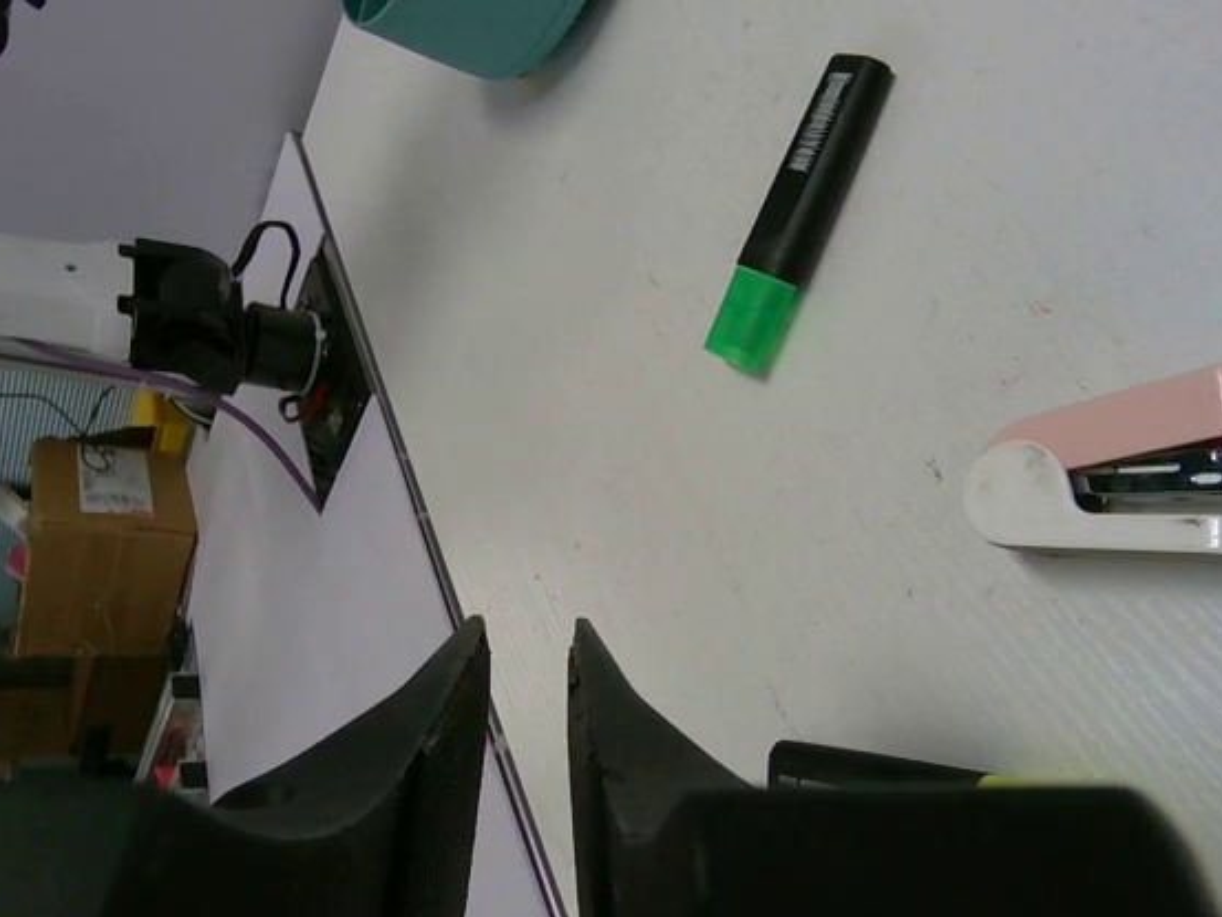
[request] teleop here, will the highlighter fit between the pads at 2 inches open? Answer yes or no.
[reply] Yes.
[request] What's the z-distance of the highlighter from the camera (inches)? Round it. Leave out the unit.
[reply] 12
